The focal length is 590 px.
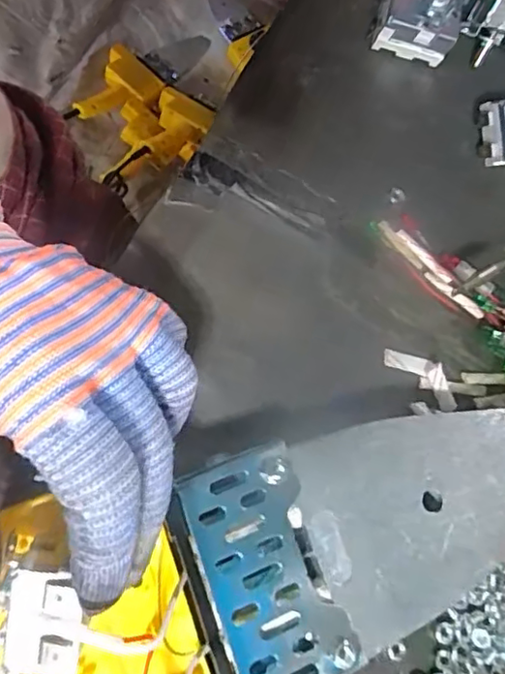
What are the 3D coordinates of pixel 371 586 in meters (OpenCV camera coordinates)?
(0.041, 0.085, 0.231)

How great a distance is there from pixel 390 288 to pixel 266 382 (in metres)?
0.071

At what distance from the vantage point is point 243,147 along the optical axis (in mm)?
269

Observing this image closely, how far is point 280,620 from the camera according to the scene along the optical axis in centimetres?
22.2

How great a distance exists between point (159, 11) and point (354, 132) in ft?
3.386

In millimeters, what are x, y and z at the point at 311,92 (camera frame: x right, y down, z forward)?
(29, -123, 281)

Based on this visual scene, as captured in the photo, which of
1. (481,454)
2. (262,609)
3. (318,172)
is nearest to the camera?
(262,609)

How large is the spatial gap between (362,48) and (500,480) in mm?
209

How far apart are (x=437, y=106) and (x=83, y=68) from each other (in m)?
0.933

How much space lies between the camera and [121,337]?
0.623 feet

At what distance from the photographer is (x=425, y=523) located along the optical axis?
0.240m

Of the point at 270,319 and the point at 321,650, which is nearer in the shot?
the point at 321,650

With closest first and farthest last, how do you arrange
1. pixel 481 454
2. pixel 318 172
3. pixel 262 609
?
1. pixel 262 609
2. pixel 481 454
3. pixel 318 172

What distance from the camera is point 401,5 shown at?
10.87 inches

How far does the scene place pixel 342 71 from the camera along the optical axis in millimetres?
288

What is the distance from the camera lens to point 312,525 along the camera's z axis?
231 millimetres

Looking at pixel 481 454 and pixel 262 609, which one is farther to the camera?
pixel 481 454

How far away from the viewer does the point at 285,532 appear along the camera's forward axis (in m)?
0.228

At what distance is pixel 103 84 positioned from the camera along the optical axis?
1.019 metres

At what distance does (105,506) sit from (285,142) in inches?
7.31

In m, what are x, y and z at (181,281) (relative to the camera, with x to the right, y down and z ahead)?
(-0.032, -0.026, 0.256)

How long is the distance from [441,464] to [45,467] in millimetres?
153
